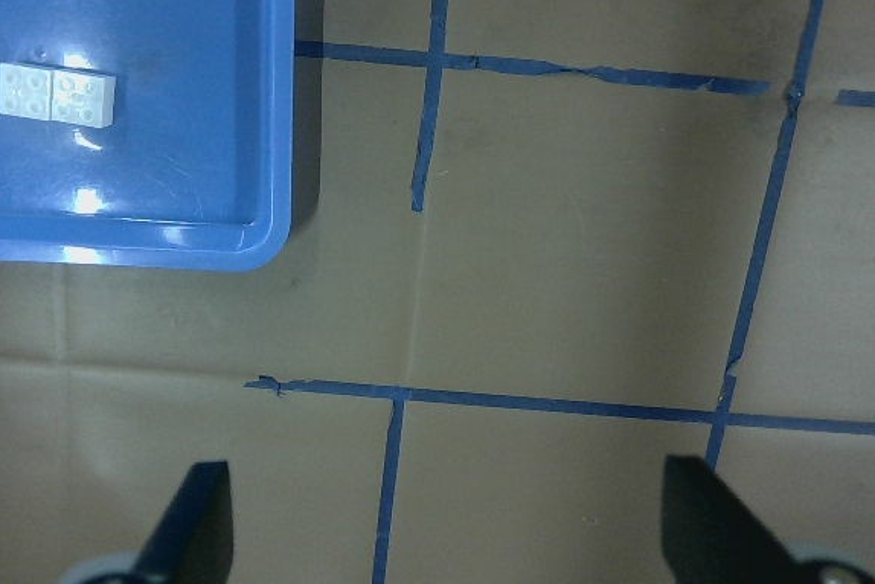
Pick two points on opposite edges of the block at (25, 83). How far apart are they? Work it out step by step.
Actual size ≈ 3.2 cm
Opposite edges: (22, 116), (27, 66)
Size in the image = √((27 − 22)² + (116 − 66)²) = 50 px
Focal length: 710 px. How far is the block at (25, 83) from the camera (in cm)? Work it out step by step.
Depth = focal length × actual size ÷ size in the image = 710 × 3.2 ÷ 50 = 45.4 cm
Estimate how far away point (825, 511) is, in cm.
54.5
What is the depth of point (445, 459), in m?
0.534
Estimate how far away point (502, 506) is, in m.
0.544
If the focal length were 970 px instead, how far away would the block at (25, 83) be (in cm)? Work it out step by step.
Depth = focal length × actual size ÷ size in the image = 970 × 3.2 ÷ 50 = 62.1 cm
